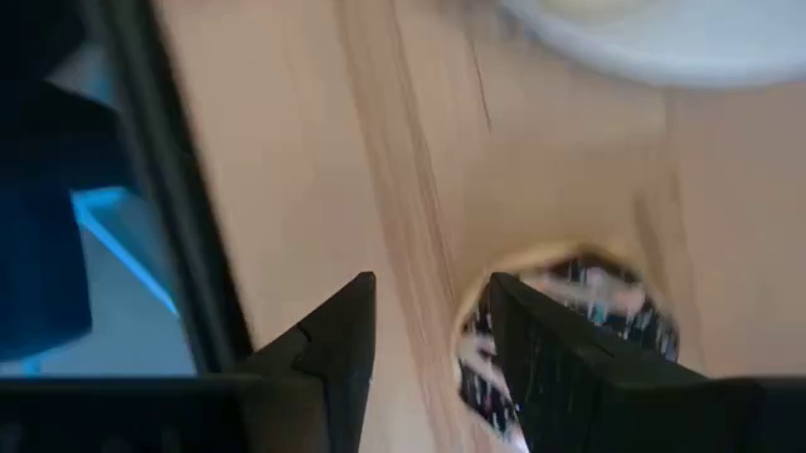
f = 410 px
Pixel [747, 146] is 0.0 cm above the table.
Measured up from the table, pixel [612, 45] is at 2.6 cm.
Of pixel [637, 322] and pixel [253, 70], pixel [637, 322] is higher.
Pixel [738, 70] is 2.5 cm above the table.
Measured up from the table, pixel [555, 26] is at 2.8 cm.
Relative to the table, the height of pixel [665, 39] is 2.4 cm.
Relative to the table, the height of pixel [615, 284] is 2.9 cm.
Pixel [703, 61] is 2.5 cm above the table.
